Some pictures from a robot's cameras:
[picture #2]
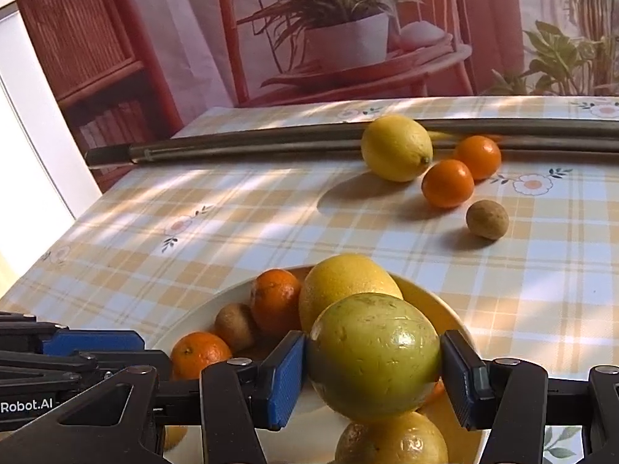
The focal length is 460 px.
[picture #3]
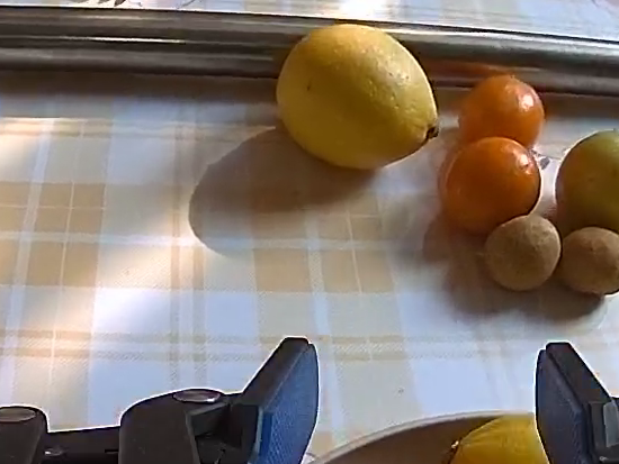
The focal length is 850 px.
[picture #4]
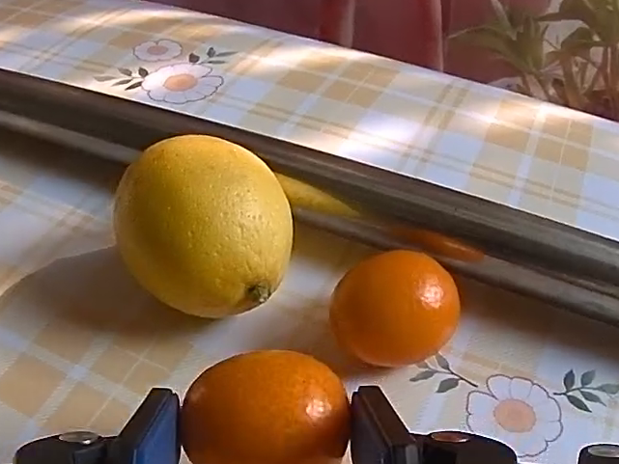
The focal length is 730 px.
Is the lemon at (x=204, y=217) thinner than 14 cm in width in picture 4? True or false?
true

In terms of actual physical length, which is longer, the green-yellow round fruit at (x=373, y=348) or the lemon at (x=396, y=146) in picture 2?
the lemon

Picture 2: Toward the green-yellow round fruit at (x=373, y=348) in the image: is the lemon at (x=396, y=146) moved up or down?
down

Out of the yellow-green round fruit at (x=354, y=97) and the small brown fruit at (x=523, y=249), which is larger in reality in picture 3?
the yellow-green round fruit

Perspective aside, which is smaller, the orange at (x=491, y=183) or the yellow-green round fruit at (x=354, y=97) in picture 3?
the orange

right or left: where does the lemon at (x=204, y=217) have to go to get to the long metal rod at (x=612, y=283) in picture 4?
right

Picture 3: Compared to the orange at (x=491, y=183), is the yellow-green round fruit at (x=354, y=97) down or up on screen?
up

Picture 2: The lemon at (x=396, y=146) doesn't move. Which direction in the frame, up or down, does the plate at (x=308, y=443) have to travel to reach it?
up

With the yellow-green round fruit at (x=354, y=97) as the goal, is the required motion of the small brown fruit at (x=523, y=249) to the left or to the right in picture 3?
left

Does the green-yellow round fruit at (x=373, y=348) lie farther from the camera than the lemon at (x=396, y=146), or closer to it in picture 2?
closer

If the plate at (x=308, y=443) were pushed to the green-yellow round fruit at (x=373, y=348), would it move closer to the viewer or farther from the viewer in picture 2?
closer

